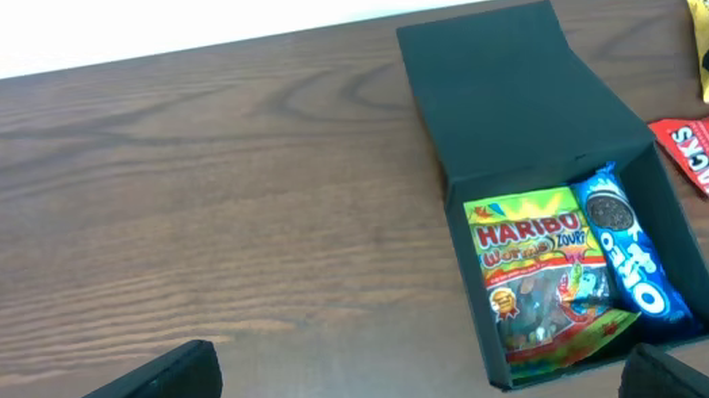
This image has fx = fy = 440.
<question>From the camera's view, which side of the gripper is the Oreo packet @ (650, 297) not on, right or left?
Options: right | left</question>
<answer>left</answer>
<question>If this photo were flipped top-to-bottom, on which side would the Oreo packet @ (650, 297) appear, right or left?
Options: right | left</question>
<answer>right</answer>
